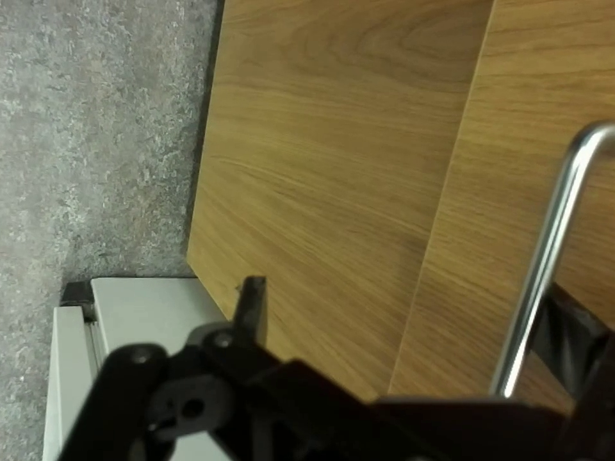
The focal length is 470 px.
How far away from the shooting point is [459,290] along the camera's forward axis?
0.217 metres

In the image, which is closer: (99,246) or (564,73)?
(564,73)

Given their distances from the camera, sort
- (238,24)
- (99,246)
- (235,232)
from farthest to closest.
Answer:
(99,246), (238,24), (235,232)

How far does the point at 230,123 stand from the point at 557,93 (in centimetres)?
50.1

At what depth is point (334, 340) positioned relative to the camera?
379 millimetres

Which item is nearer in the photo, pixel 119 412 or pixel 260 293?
pixel 119 412

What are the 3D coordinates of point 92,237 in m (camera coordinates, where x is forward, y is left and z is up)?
(0.810, 0.373, -0.013)

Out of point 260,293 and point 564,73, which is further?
point 564,73

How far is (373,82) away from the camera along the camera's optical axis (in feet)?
1.152

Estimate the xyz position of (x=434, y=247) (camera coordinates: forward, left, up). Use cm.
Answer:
(23.5, -6.3, -0.8)

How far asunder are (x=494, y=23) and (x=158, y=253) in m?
0.761

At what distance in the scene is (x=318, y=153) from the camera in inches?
16.52

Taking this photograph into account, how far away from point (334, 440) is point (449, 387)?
0.518 ft

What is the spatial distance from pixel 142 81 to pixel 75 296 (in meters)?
0.377

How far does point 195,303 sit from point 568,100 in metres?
0.699

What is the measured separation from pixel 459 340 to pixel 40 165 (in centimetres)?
74.4

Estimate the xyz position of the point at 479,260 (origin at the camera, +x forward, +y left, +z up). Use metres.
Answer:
(0.208, -0.076, -0.013)

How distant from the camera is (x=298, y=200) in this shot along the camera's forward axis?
0.447m

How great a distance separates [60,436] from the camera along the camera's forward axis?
478mm

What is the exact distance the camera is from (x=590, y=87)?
17.0cm

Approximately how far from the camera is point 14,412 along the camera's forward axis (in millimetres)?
841

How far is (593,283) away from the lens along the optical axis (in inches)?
6.49

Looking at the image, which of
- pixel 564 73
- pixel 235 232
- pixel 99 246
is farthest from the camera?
pixel 99 246
